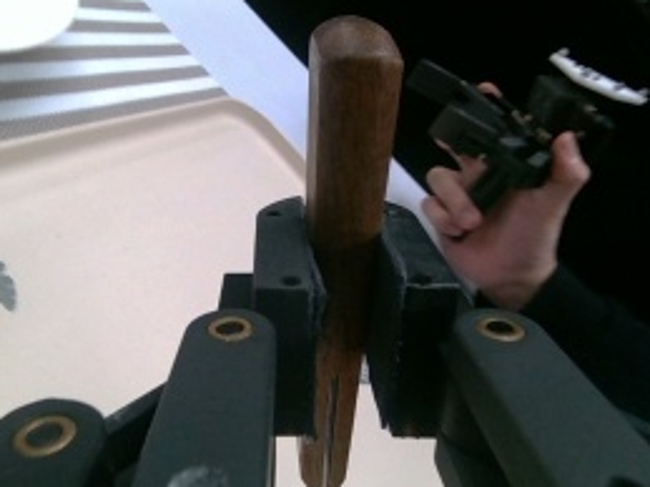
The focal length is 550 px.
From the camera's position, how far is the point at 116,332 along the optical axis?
0.201 meters

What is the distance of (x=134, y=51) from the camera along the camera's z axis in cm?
35.1

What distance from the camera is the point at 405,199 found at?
0.539 meters

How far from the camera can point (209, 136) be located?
0.345 metres

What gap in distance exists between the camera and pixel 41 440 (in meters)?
0.058

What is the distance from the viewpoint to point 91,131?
24.8 cm

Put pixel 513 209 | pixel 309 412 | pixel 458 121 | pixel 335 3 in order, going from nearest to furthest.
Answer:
1. pixel 309 412
2. pixel 458 121
3. pixel 513 209
4. pixel 335 3

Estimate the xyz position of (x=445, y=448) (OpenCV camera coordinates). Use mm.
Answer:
(18, 30, 82)

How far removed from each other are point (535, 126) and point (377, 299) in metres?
0.371

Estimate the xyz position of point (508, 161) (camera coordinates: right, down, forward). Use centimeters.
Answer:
(12.8, -5.8, 39.7)

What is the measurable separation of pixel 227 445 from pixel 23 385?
141mm

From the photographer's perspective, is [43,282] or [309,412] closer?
[309,412]

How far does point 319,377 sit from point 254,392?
0.040 metres

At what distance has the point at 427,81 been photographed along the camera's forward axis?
45.9cm

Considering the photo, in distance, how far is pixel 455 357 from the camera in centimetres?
7.6

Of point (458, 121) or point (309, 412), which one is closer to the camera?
point (309, 412)

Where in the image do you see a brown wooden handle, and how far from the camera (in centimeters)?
[347, 126], 8.4 centimeters
